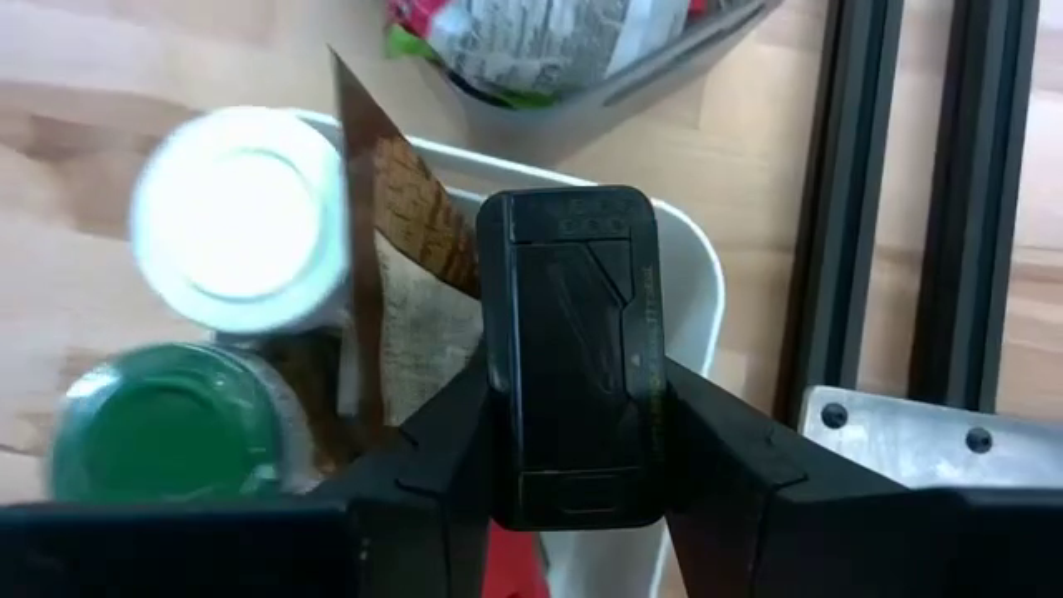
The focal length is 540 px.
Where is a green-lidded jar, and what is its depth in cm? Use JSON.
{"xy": [158, 441], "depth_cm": 10.2}
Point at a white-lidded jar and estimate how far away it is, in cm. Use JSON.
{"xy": [241, 216], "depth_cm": 10.5}
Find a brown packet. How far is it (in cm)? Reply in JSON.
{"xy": [407, 216], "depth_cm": 11.0}
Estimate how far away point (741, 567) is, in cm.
7.0
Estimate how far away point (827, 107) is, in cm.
22.2
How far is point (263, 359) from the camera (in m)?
0.110
